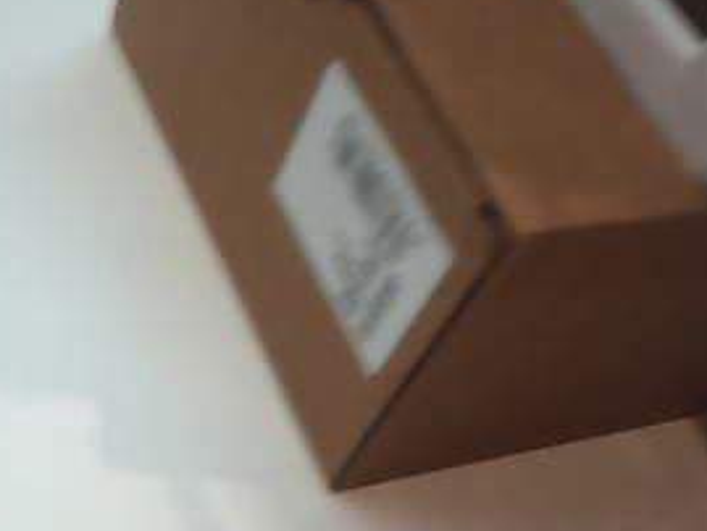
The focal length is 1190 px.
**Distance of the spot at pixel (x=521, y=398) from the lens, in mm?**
~288 mm

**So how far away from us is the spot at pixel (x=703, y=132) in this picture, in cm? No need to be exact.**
~26 cm

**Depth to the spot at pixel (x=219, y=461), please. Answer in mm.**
~281 mm

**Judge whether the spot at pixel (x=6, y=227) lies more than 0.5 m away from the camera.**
no

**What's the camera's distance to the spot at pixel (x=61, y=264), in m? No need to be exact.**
~0.30 m

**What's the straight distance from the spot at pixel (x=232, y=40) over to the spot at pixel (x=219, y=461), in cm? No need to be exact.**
~10 cm

